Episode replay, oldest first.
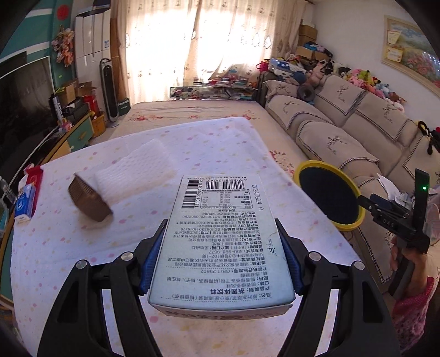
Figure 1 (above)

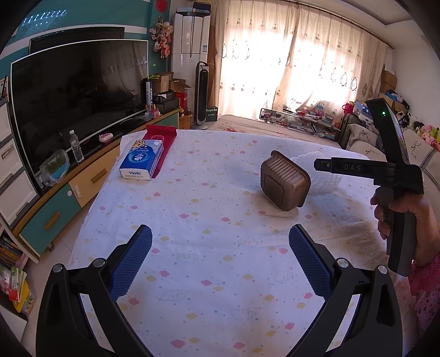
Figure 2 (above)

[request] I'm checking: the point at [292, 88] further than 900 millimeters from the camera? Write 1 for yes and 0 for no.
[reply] 1
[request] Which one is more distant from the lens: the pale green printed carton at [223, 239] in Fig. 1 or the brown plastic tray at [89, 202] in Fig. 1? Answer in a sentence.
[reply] The brown plastic tray is farther.
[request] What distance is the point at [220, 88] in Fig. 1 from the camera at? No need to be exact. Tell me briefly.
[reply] 2194 millimeters or so.
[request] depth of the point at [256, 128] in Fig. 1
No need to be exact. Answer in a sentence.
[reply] The depth is 1602 millimeters.
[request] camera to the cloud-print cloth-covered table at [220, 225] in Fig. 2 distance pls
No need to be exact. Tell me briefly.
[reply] 191 millimeters, roughly.
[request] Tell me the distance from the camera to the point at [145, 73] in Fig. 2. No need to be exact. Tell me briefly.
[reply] About 1458 millimeters from the camera.
